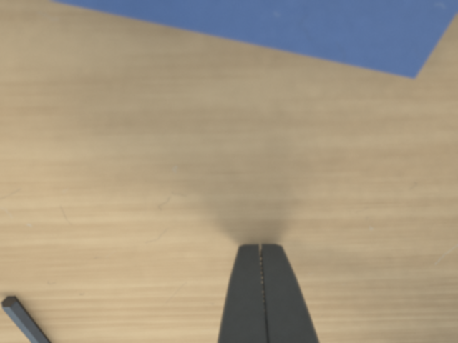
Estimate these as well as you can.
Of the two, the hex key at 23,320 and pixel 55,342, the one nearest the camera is the hex key at 23,320.
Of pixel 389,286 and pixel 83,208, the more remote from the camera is pixel 389,286.
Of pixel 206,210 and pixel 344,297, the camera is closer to pixel 206,210.
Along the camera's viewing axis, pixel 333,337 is 203 mm out.
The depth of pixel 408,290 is 171 mm.
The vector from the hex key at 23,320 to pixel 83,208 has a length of 79 mm.
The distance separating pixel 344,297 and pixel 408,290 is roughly 29 mm.
